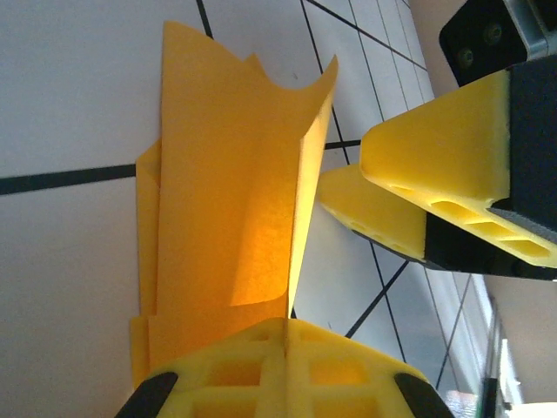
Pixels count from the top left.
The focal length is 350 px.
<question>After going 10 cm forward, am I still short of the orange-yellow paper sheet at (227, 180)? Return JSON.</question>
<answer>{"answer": false}</answer>
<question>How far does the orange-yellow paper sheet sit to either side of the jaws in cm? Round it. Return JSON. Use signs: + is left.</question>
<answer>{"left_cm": 2}</answer>
